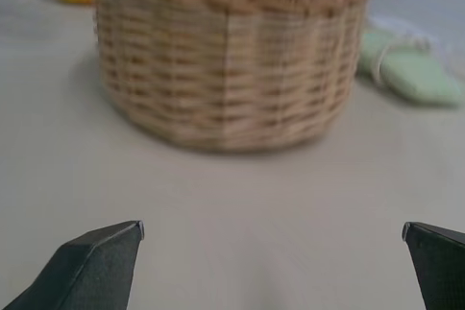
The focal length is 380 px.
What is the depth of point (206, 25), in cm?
21.5
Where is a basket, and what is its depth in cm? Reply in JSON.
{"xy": [229, 60], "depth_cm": 22.5}
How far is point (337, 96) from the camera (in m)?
0.272
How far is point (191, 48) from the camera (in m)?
0.226
